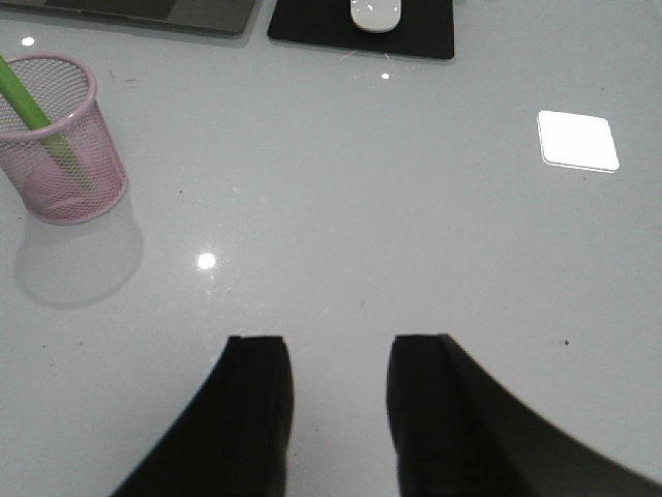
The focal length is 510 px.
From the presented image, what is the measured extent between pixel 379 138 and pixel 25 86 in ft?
0.967

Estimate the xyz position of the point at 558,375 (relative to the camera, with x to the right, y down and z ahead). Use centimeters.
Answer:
(16.1, 9.7, 35.9)

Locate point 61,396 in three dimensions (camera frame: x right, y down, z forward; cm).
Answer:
(-17.3, 10.3, 33.3)

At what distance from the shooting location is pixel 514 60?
0.567m

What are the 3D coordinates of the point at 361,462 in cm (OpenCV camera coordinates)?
(2.1, 14.1, 32.0)

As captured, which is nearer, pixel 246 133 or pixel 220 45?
pixel 246 133

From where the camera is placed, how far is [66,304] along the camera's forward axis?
0.370 m

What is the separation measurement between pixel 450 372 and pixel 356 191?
35.7cm

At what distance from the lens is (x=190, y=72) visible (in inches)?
20.67

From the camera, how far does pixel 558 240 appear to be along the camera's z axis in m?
0.427

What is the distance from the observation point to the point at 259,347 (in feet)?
0.334

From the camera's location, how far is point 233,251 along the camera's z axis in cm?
40.4

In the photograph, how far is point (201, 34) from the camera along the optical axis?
56.2 centimetres

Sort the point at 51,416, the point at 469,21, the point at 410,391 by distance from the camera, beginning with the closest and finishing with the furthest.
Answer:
the point at 410,391
the point at 51,416
the point at 469,21

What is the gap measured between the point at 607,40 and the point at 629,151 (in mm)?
184

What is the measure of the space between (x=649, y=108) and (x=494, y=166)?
200 millimetres

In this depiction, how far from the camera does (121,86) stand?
0.507 meters

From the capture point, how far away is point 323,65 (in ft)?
1.784

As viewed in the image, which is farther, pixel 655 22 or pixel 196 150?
pixel 655 22

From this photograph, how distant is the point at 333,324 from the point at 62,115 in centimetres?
27.1

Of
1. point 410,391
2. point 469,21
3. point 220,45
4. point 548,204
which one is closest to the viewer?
point 410,391

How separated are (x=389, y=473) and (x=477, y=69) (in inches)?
16.60
